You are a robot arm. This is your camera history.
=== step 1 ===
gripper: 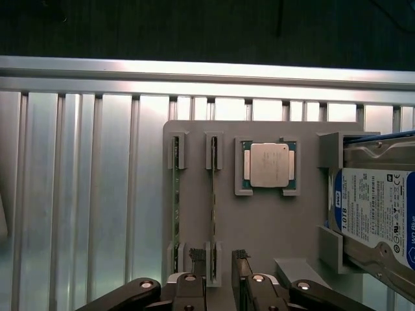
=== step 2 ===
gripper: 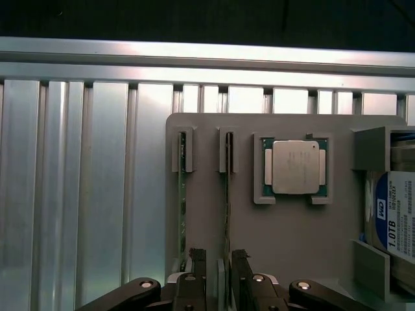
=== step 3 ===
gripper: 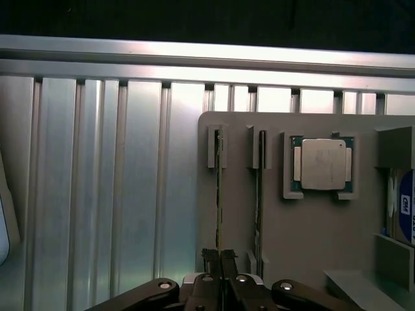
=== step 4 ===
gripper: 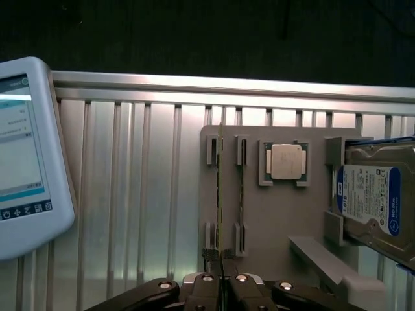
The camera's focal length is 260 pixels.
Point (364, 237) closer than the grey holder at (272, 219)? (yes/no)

yes

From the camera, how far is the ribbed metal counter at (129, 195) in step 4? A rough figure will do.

334 mm

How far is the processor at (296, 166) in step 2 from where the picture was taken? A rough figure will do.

203 mm

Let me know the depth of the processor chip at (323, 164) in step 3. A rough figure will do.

213 mm

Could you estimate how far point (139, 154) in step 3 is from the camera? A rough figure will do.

235 mm

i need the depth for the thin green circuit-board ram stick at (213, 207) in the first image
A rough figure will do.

247 mm

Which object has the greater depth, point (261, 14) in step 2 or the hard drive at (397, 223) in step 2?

point (261, 14) in step 2

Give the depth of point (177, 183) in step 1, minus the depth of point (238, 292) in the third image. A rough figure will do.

154 mm

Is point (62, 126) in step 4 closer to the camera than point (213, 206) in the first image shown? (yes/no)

no

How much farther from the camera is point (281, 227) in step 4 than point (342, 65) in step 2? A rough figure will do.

100 mm

